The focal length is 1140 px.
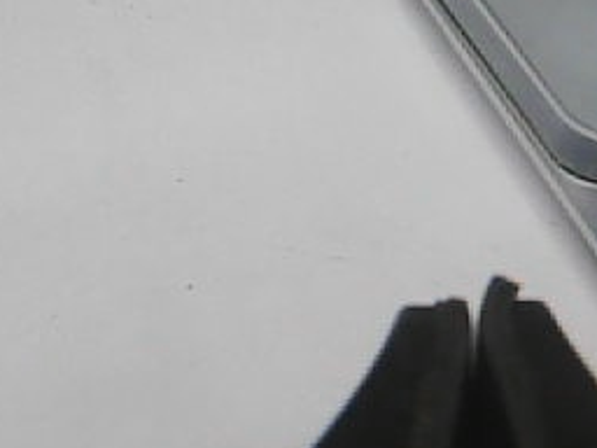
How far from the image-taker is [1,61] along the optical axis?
1.324 ft

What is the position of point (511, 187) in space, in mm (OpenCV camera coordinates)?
(68, -11, 361)

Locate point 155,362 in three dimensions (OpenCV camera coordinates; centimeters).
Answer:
(-3.7, 3.6, 31.7)

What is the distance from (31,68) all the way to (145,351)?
5.06 inches

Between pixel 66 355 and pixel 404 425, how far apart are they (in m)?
0.236

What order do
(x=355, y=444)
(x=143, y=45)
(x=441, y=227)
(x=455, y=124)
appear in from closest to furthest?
(x=355, y=444) → (x=441, y=227) → (x=455, y=124) → (x=143, y=45)

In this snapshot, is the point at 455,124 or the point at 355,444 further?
the point at 455,124

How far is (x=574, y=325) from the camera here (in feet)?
1.062

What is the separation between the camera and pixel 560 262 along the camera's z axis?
13.32 inches

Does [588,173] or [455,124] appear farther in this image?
[455,124]

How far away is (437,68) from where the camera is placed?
403 millimetres

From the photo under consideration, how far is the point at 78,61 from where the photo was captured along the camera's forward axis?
404mm

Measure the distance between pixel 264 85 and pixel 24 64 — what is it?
8.0cm

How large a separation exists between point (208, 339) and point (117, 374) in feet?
0.081

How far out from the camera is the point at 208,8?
1.399 ft

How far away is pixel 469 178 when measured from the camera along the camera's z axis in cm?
36.4

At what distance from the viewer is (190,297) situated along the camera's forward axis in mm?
331

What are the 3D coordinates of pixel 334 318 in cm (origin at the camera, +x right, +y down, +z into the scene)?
(1.0, 2.6, 32.5)

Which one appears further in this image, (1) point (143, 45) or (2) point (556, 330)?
(1) point (143, 45)

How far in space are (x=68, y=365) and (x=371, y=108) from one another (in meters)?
0.133

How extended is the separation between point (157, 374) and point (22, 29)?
0.160 metres

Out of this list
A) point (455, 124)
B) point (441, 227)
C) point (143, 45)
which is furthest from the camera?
point (143, 45)

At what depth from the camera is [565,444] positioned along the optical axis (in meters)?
0.088
